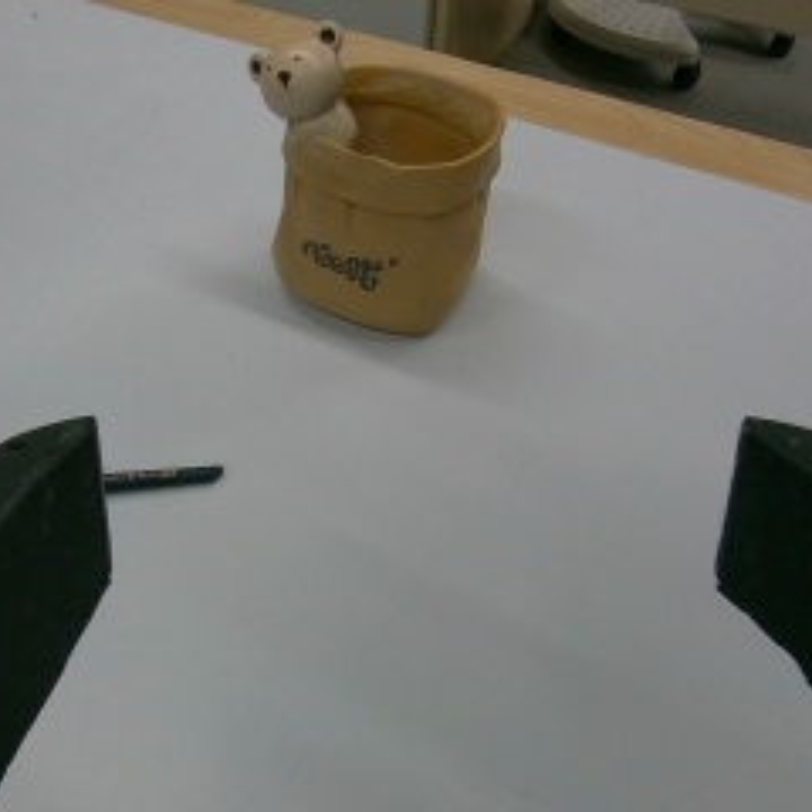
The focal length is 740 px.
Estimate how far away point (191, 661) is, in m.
0.21
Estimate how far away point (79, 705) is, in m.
0.20
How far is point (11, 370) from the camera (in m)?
0.28
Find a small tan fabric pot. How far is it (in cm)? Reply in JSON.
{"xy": [387, 194], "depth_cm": 24.3}
